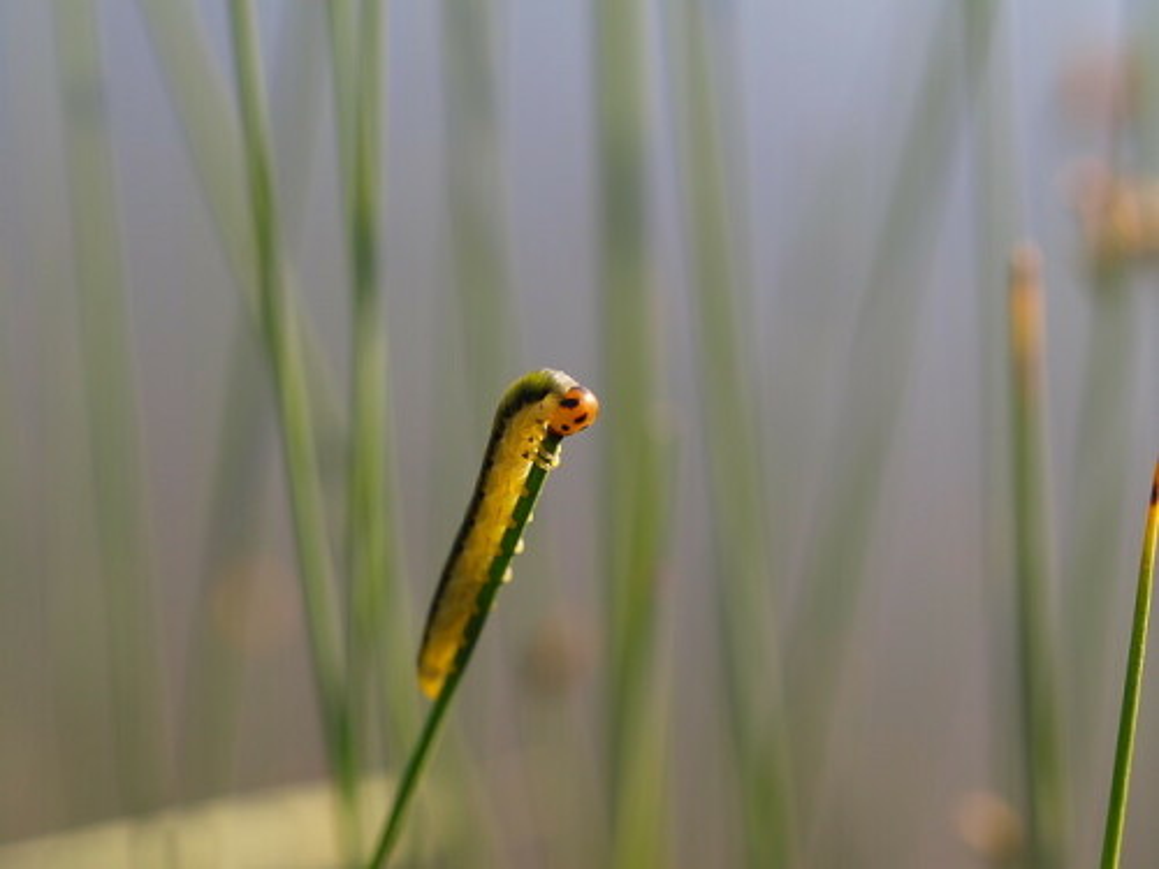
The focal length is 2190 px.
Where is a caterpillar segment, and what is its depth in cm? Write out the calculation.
Location: (497, 506)
Opposite edges: (420, 687), (559, 371)
Apparent size = √((559 - 420)² + (687 - 371)²) = 345 px
Physical size ≈ 2.0 cm
Depth = focal length × physical size / apparent size = 2190 × 2.0 / 345 = 12.7 cm
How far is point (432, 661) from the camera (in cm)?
13.7
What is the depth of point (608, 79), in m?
0.19
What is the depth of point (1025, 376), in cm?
15.3
